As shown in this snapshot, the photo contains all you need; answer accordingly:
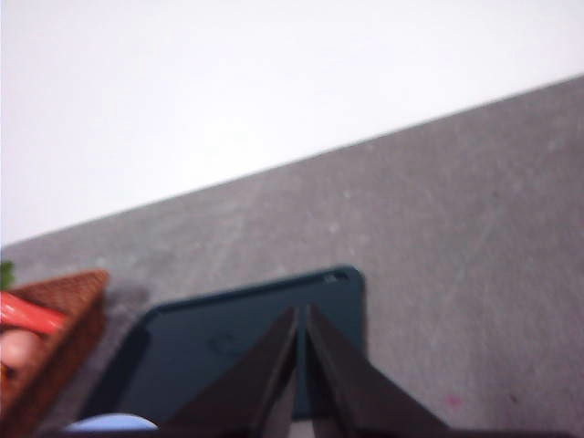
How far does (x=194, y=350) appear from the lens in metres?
0.40

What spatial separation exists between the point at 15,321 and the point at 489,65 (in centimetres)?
76.0

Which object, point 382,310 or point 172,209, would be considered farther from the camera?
point 172,209

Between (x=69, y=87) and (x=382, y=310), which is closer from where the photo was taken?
(x=382, y=310)

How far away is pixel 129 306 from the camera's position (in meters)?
0.53

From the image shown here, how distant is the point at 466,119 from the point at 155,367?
22.42 inches

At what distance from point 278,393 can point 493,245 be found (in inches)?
14.01

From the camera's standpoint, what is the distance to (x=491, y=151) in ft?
1.78

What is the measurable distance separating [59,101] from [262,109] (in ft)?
1.25

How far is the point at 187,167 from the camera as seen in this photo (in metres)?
0.81

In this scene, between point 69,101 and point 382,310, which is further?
point 69,101

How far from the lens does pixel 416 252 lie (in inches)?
16.46

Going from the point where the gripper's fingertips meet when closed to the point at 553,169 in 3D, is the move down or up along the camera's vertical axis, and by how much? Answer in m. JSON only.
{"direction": "up", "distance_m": 0.084}

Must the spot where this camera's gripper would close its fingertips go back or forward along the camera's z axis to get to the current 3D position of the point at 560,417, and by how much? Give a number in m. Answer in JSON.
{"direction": "forward", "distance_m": 0.117}

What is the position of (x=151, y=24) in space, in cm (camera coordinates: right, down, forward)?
(-24.6, -32.1, 68.6)

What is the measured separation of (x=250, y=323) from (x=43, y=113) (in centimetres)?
65.5

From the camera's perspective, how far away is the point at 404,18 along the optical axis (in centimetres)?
64.3

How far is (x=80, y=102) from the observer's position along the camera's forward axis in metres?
0.77

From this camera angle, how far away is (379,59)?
67.6cm

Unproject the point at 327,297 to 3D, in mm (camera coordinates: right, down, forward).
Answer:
(27, 78, 402)

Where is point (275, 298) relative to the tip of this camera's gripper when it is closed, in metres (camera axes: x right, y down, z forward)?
(-0.026, 0.055, 0.304)

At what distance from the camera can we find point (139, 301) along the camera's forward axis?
0.53 m

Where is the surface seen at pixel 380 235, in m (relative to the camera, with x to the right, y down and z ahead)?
(0.091, 0.021, 0.466)

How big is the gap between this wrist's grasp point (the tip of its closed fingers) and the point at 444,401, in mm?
202

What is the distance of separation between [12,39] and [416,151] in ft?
2.37

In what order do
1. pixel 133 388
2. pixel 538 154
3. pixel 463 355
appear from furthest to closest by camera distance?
pixel 538 154 > pixel 133 388 > pixel 463 355

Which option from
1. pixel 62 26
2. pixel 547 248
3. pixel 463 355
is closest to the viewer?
pixel 463 355
